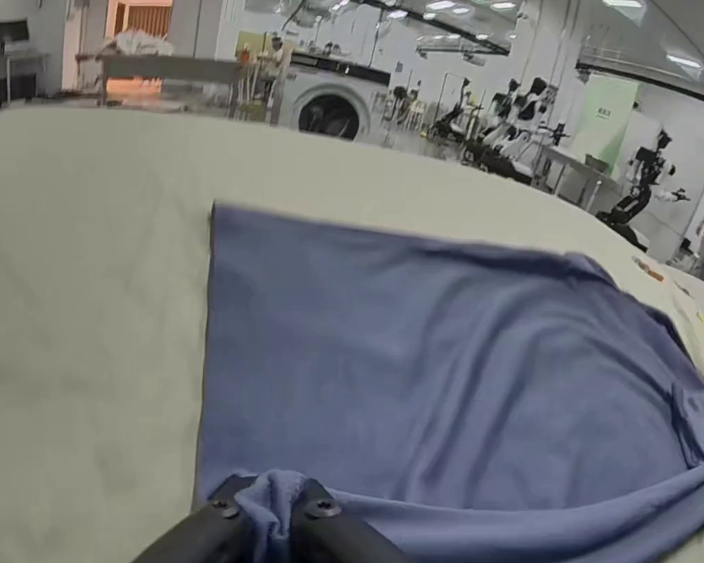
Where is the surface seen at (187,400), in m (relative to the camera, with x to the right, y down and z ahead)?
(-0.092, 0.067, 0.201)

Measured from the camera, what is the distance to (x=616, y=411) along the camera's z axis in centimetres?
32.0

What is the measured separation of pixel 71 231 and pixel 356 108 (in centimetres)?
208.1

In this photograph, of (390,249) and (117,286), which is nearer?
(117,286)

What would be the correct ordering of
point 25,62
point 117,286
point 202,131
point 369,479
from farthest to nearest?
1. point 25,62
2. point 202,131
3. point 117,286
4. point 369,479

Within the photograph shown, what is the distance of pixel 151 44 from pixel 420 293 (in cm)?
221.0

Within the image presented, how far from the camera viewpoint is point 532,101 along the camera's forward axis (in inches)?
180.57

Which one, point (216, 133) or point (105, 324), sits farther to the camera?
point (216, 133)

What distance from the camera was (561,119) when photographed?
656.2 centimetres

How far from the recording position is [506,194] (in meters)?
1.046

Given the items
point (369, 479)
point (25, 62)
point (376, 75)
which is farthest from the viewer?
point (25, 62)

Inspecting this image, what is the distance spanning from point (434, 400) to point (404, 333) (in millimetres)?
71

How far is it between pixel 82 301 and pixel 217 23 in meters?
7.047

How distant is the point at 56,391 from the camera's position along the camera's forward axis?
16.9cm

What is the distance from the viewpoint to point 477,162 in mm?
5593

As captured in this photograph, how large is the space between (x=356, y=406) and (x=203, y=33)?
713.2cm

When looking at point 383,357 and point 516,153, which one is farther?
point 516,153

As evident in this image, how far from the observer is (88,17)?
4570mm

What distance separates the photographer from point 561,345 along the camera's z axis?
385 mm

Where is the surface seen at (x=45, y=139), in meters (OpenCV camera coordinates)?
(-0.548, -0.282, 0.547)

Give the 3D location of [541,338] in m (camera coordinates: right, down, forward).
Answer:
(0.198, 0.055, 0.381)

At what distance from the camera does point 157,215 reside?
38.3 cm

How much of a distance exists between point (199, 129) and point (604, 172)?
5.537 m
